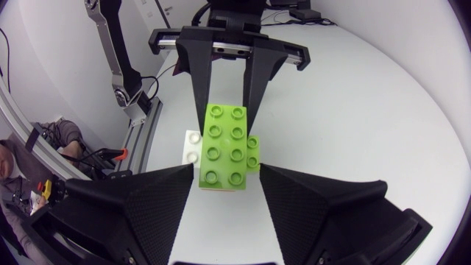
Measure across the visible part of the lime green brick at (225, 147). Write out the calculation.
Real size: about 3.0 cm
Opposite edges: (202, 145), (246, 149)
Size in the image = sqrt((246 - 202)^2 + (149 - 145)^2) = 44 px
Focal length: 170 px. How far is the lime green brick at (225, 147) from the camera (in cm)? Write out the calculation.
Depth = focal length * real size / size in the image = 170 * 3.0 / 44 = 11.6 cm
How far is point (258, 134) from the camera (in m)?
0.339
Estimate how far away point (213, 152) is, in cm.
11.1
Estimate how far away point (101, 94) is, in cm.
125.3
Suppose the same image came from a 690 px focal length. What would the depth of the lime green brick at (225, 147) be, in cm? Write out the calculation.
Depth = focal length * real size / size in the image = 690 * 3.0 / 44 = 47.0 cm
